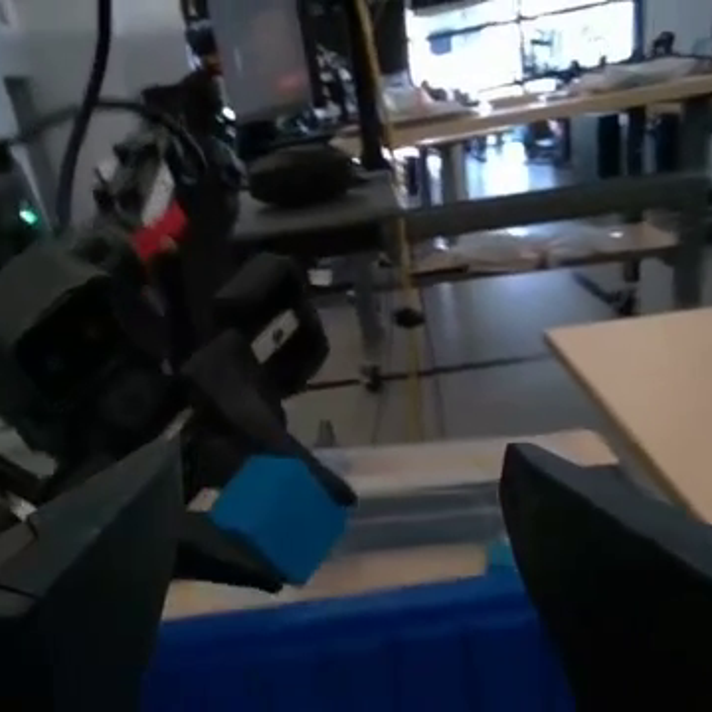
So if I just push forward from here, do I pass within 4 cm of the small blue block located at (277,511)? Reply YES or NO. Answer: NO
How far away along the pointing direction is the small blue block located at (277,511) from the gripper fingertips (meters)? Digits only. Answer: 0.080
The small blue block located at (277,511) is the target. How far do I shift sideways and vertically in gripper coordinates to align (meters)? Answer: left 0.012, down 0.063
